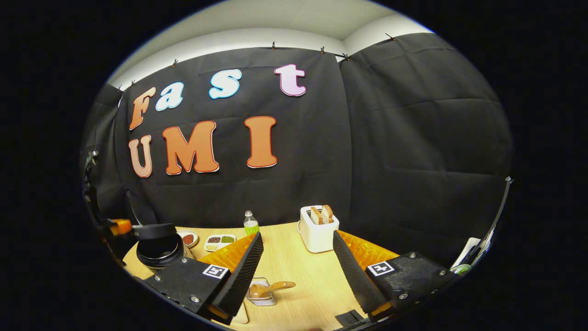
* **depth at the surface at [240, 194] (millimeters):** 785
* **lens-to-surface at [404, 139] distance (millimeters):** 556
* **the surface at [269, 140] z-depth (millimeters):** 779
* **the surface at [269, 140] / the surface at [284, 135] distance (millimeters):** 87
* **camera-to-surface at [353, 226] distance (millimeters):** 864
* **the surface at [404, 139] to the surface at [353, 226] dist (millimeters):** 691
